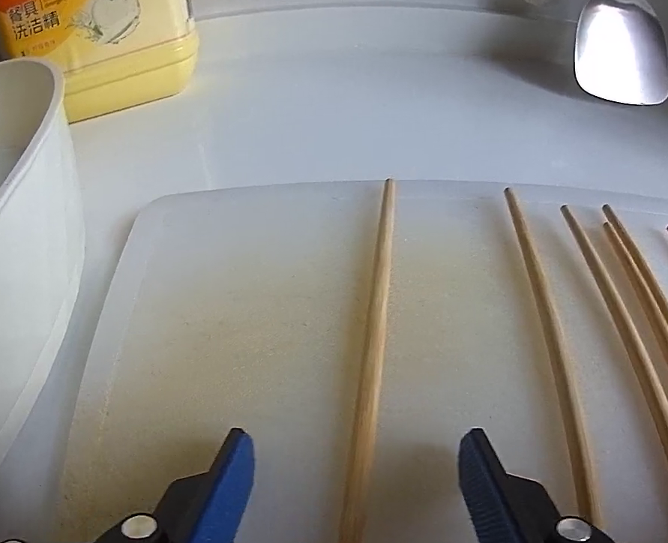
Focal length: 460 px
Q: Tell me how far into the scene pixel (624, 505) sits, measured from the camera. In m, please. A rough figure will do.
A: 0.10
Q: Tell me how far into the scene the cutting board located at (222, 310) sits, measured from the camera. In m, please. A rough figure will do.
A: 0.16
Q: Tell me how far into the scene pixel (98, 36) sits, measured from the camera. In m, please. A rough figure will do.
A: 0.25
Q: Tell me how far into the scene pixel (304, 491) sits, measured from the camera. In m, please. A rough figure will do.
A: 0.12
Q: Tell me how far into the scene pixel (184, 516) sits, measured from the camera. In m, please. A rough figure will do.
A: 0.07
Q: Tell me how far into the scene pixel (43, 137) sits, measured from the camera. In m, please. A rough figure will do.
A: 0.12
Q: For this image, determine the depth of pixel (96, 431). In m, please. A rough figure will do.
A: 0.13
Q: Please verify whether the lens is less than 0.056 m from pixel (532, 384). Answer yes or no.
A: No.
